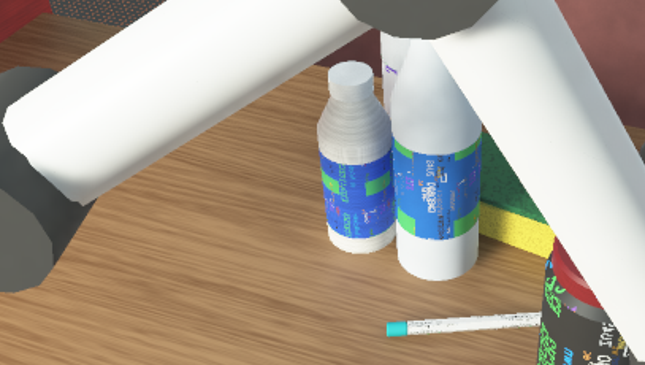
1. Are the camera and the spot at pixel (566, 308) separated by more than 20 centimetres?
yes
2. Pick the farther one: the pencil near (463, 324) or the spot at pixel (637, 111).
the spot at pixel (637, 111)
3. Under 20 centimetres from the camera, the spot at pixel (152, 143)?
no
4. How far back from the lens is the spot at pixel (482, 181)?
66.1 centimetres
5. Estimate the camera's range to the bottle near (357, 162).
61.6 centimetres
6. Is the spot at pixel (536, 291) more than 40 centimetres from where the picture was taken?
yes
7. How far does the pencil near (463, 324) sit from the spot at pixel (152, 143)?
33.7 centimetres
